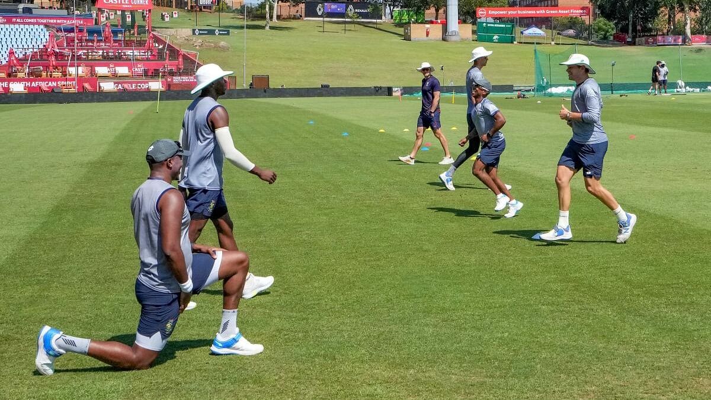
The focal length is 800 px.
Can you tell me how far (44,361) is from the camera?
5402 millimetres

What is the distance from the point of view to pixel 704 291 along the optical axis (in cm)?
727

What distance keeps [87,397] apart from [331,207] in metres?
7.39

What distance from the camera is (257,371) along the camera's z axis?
5.54 metres

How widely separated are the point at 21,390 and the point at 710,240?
7.61 m

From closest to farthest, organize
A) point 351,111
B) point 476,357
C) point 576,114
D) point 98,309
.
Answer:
1. point 476,357
2. point 98,309
3. point 576,114
4. point 351,111

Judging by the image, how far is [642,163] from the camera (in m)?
16.3

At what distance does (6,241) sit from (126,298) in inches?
135

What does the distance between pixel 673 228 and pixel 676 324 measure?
4.06 metres

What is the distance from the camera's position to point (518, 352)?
577 cm

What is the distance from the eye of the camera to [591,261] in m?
8.56

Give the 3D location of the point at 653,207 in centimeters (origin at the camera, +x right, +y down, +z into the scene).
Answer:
(431, 10, 1161)

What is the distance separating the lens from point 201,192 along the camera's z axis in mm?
7402

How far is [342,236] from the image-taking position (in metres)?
10.2

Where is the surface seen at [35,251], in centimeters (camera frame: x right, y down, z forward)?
(-378, 61, 951)

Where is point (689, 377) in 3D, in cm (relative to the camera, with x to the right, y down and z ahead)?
(217, 115, 523)

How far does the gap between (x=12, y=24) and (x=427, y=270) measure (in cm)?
6933

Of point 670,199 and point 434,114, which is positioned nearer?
point 670,199

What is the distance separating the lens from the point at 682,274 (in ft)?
25.9

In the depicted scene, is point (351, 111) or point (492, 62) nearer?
point (351, 111)

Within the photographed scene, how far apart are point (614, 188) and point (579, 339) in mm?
7884

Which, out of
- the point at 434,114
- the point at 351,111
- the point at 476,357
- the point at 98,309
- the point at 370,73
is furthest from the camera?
the point at 370,73

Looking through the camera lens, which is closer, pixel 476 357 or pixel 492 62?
pixel 476 357
